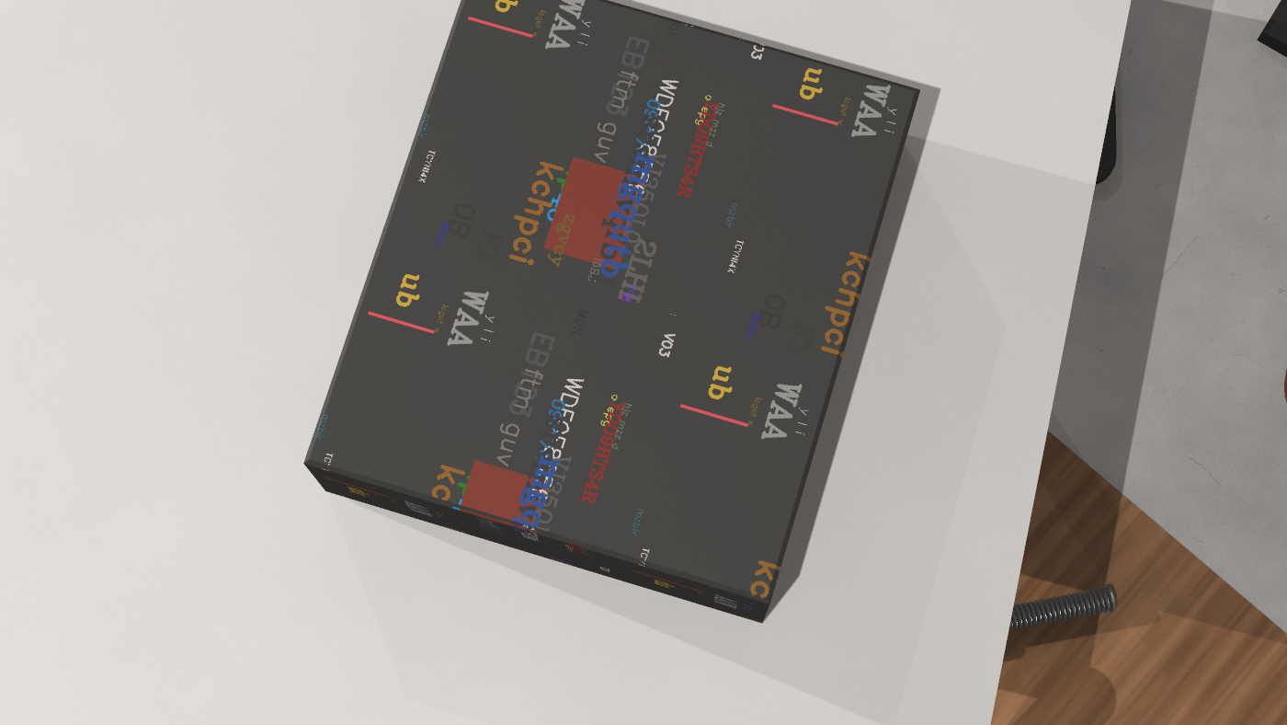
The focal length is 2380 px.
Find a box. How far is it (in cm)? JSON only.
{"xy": [615, 294], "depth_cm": 39.2}
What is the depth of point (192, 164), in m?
0.427
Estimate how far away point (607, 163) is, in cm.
39.7
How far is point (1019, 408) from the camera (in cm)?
41.7
